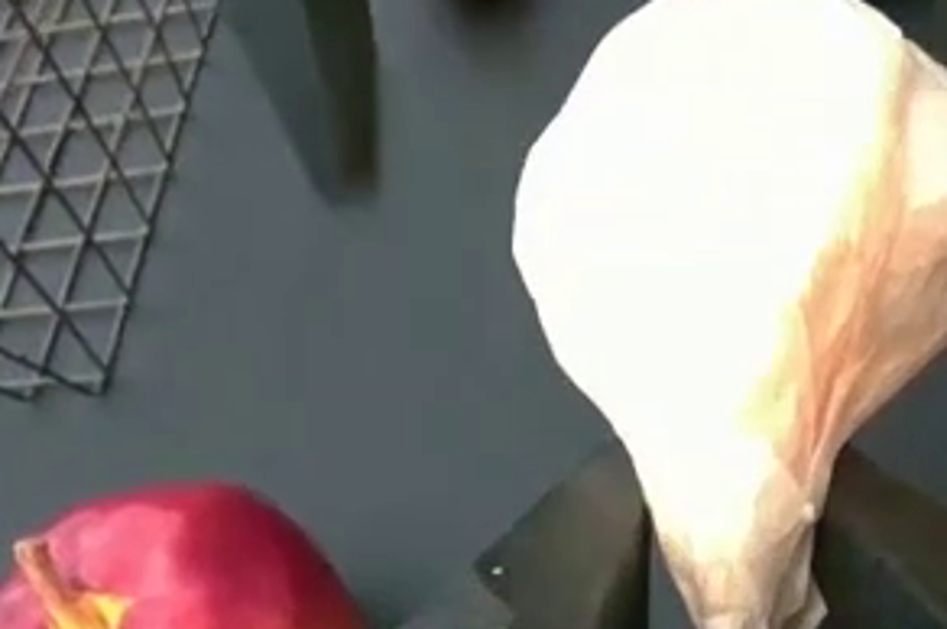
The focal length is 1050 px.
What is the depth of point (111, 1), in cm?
43.1
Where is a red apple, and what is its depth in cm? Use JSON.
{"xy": [173, 601], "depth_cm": 20.2}
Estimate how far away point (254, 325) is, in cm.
33.8
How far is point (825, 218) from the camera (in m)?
0.087
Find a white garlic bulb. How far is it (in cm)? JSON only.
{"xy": [757, 166], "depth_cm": 8.9}
